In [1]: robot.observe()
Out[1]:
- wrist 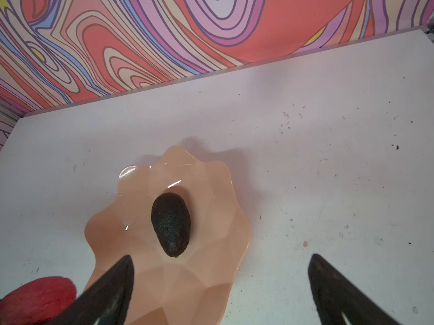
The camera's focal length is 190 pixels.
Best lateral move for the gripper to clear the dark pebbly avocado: right.
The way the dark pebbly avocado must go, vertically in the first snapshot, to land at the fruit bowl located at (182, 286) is down.
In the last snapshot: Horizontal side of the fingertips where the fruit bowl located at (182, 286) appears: left
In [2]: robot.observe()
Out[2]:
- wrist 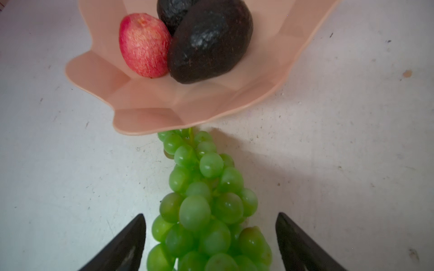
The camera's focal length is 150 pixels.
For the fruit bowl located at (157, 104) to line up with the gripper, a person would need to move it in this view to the right.
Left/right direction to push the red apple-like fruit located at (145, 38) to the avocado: right.
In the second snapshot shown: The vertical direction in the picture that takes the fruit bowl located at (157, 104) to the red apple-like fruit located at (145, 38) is up.
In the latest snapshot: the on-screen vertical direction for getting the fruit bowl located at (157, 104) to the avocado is up
